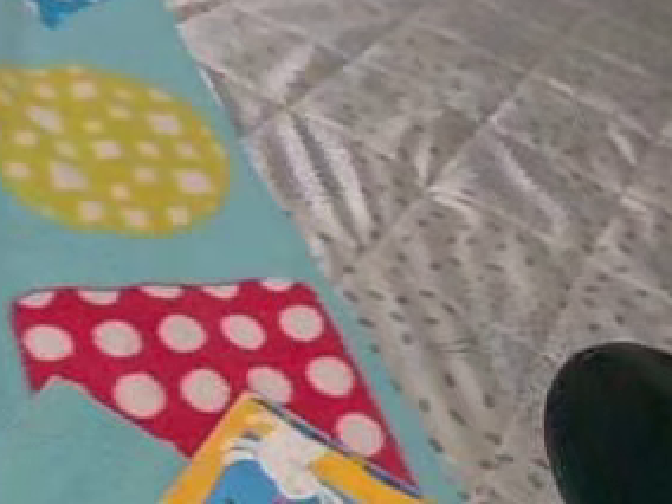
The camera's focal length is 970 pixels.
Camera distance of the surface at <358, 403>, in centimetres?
approx. 38.6 centimetres
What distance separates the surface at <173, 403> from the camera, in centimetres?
approx. 35.1 centimetres
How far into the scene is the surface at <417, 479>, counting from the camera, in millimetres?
approx. 367 millimetres
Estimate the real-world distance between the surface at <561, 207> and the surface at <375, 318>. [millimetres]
approx. 186 millimetres
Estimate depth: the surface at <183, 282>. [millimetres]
approx. 405 millimetres
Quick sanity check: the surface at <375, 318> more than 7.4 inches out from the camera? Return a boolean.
true
